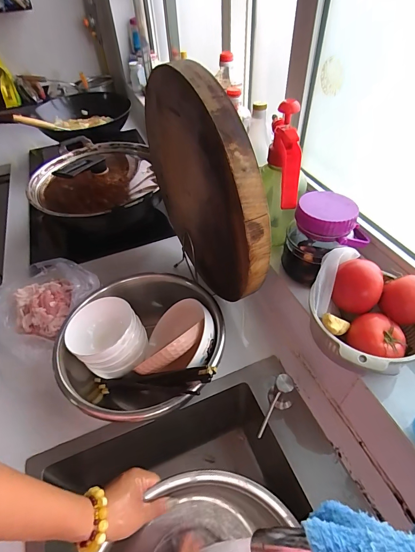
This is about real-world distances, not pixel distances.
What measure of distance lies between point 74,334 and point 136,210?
0.337m

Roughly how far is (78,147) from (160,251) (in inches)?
17.96

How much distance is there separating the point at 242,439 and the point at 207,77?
0.665 m

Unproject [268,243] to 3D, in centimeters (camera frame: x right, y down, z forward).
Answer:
(8.4, -4.5, 43.0)

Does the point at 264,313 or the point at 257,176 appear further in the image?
the point at 264,313

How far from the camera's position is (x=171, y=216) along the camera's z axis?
0.733m

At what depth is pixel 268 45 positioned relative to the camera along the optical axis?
0.801 metres

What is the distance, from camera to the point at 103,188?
0.852 m

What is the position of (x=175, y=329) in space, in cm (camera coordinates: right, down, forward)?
(-5.9, 9.9, 58.6)

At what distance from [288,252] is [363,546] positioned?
0.424 meters

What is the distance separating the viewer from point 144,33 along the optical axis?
4.273 ft

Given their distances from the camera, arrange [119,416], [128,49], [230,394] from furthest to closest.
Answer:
[128,49], [230,394], [119,416]

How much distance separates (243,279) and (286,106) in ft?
0.872

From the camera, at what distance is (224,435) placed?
68.1cm

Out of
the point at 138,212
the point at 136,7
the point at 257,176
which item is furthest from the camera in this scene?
the point at 136,7

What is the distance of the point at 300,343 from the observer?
57.9 centimetres

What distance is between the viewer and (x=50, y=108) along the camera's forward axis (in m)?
1.181

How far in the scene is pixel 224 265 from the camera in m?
0.526

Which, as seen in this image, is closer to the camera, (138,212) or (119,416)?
(119,416)

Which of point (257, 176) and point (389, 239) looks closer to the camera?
point (257, 176)

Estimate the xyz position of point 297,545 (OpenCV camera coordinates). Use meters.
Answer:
(0.057, 0.171, 0.204)

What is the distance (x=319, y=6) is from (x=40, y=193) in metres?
0.741

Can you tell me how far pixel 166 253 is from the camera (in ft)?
2.665
